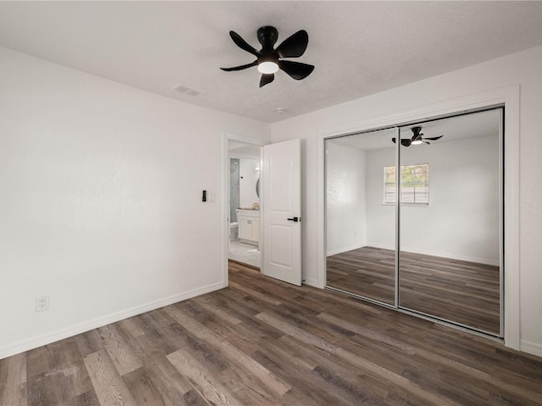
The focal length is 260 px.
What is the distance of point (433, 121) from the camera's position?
2.79m

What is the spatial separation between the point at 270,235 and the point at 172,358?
2345mm

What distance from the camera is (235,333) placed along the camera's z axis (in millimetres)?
2572

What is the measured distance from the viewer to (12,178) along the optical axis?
230 centimetres

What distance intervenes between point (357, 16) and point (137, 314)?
350cm

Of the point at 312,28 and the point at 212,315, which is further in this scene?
the point at 212,315

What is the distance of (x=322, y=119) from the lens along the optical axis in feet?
12.2

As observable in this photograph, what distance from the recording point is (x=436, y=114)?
8.82 feet

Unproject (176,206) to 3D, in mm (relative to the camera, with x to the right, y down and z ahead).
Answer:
(-1181, 41, 3342)

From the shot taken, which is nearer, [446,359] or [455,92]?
[446,359]

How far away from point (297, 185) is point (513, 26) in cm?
261

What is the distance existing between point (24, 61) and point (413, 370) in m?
4.09

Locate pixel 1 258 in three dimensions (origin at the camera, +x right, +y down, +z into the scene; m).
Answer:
(-2.23, 0.46, 2.26)

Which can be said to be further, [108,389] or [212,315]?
[212,315]

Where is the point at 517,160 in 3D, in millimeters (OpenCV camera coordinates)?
(2116, -364, 2202)

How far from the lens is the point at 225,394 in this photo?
5.87 ft

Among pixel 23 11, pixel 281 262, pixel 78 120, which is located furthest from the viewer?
pixel 281 262

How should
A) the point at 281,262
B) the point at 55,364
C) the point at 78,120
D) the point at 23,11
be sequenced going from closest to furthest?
the point at 23,11
the point at 55,364
the point at 78,120
the point at 281,262

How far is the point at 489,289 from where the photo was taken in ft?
8.62

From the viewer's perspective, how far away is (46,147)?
2461mm

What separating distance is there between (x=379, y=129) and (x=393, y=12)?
61.7 inches

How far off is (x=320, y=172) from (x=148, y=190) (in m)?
2.23

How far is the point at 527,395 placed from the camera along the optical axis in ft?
5.59
